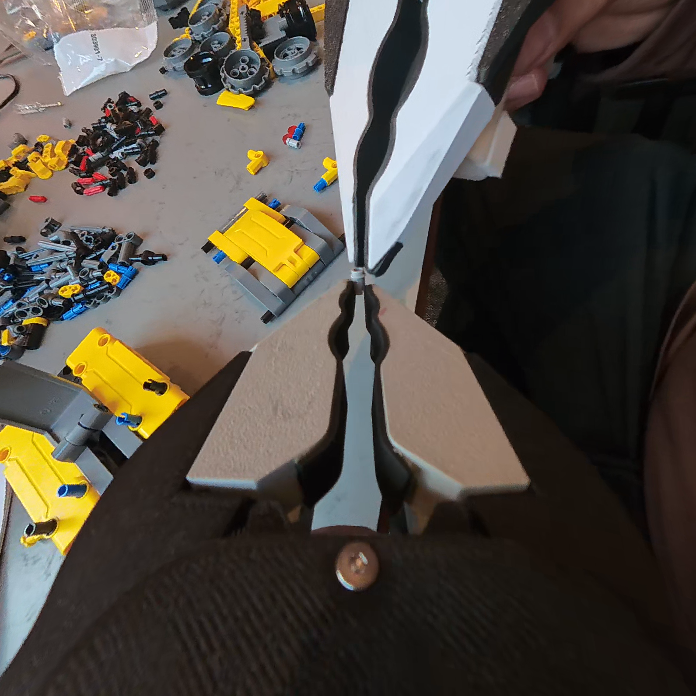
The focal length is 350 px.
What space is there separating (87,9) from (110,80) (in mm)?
91

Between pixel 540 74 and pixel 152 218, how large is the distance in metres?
0.255

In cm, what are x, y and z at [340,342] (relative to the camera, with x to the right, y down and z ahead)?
(-0.2, -0.2, 10.6)

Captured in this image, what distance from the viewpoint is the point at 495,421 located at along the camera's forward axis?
3.00 inches

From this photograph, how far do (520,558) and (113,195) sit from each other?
34.2 centimetres

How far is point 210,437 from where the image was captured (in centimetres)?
7.5

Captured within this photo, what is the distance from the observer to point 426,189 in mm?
109

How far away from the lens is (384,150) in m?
0.124

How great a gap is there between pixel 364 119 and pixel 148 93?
0.329 metres

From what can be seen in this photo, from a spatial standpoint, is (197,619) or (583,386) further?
(583,386)

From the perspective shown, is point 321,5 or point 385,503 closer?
point 385,503

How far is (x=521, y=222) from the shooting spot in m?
0.288

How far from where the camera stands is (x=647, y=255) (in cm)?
23.7

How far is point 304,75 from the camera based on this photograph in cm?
27.3

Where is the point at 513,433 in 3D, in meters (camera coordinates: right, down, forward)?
(0.035, 0.017, 0.074)

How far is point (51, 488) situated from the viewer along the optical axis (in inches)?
6.24

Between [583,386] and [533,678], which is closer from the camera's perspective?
[533,678]

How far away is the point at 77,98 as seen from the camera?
1.162 feet

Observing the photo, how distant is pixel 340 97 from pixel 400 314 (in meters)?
0.085

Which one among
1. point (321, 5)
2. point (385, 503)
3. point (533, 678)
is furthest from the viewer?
point (321, 5)

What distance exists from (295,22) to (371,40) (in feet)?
0.751

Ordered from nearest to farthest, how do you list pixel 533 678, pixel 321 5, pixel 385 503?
pixel 533 678 < pixel 385 503 < pixel 321 5

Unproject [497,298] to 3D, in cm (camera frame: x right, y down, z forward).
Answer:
(13.5, -4.6, 30.8)
